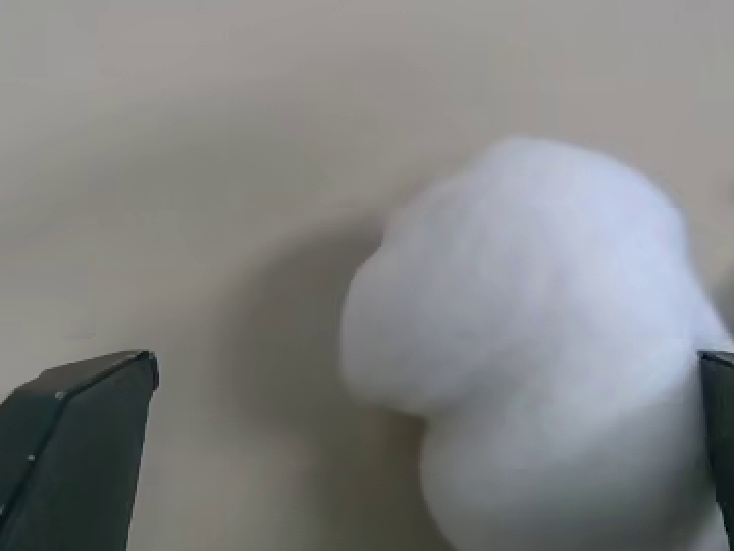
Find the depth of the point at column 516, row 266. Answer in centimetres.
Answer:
9.6
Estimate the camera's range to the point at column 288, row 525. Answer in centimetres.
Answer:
11.1
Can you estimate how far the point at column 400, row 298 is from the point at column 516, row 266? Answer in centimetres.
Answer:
1.5
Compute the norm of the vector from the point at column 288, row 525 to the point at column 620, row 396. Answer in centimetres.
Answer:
5.0
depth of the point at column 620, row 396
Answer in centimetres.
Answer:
9.1
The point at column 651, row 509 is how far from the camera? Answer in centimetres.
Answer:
9.2
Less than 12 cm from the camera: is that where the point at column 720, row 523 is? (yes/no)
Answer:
yes
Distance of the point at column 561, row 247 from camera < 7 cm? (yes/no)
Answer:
no
